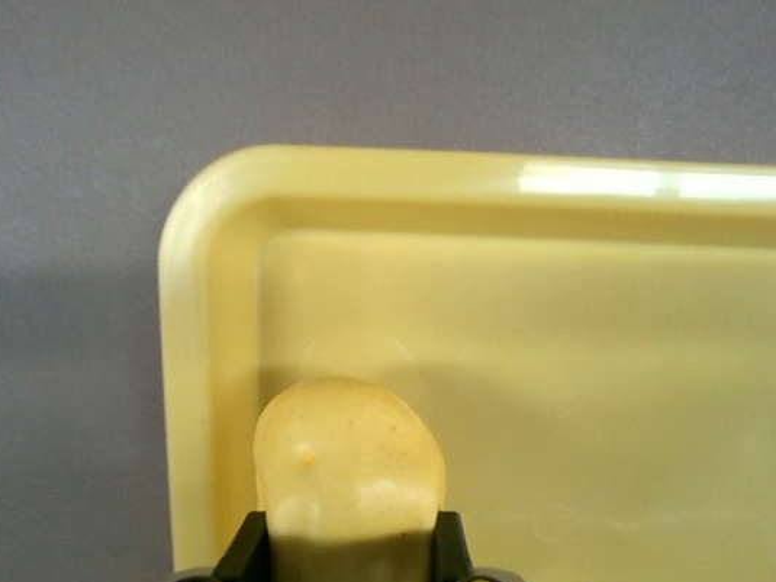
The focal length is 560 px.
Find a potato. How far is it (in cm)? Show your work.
Position in the image: (347, 494)
Opposite edges: (270, 537), (431, 537)
Size in pixels = 431 - 270 = 161 px
True size ≈ 4.3 cm
Distance from the camera = focal length · true size / size in pixels = 560 · 4.3 / 161 = 15.0 cm
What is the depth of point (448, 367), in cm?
21.0
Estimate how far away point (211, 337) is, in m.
0.193
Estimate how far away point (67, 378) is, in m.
0.212
